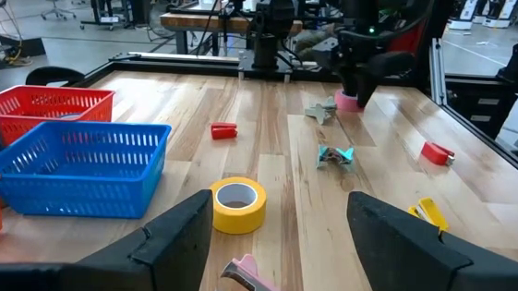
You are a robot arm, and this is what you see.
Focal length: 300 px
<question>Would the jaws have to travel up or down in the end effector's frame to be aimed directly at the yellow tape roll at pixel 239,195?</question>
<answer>down</answer>
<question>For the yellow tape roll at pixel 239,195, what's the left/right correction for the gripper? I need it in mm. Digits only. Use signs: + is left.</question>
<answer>27</answer>
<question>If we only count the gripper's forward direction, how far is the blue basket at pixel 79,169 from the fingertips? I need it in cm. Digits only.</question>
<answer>24.5</answer>
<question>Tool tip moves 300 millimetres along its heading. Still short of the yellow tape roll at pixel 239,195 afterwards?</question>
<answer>No.</answer>
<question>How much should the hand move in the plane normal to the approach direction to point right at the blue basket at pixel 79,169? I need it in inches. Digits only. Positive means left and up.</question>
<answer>[9.0, -3.3]</answer>
